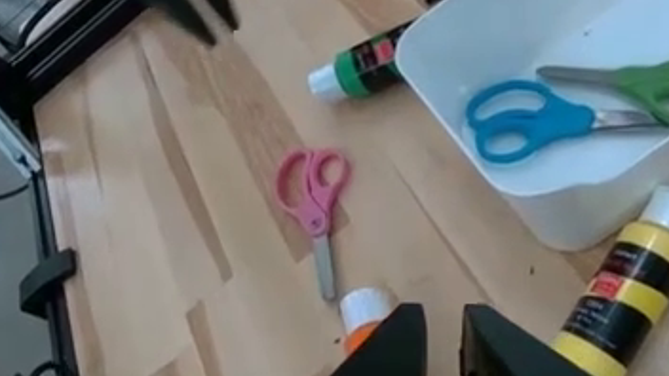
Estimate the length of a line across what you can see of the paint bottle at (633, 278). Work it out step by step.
True span: about 3.2 cm
Endpoints: (604, 260), (667, 299)
Apparent span = sqrt((667 - 604)^2 + (299 - 260)^2) = 74 px
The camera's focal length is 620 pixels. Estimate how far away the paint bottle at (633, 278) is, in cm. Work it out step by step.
Distance = focal length * true span / apparent span = 620 * 3.2 / 74 = 26.8 cm
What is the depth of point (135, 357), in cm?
43.2
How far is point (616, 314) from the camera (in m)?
0.27
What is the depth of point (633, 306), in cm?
27.1
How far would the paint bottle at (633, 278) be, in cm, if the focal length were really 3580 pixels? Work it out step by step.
Distance = focal length * true span / apparent span = 3580 * 3.2 / 74 = 154.8 cm
